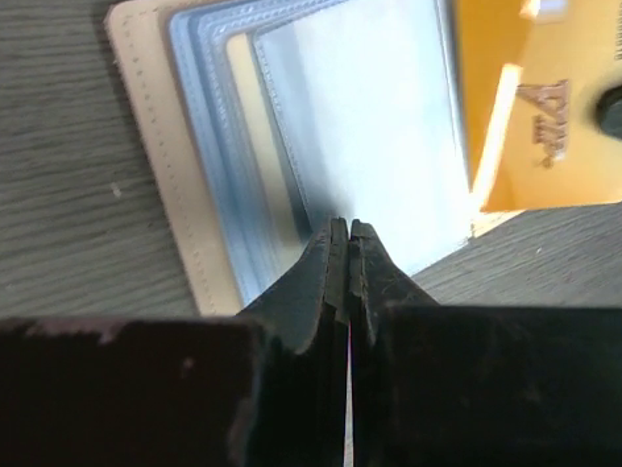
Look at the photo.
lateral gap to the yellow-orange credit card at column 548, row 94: Right: 6.3 cm
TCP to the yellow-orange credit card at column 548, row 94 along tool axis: 3.8 cm
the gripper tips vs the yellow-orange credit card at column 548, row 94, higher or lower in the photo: Lower
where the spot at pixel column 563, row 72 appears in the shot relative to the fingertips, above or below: Above
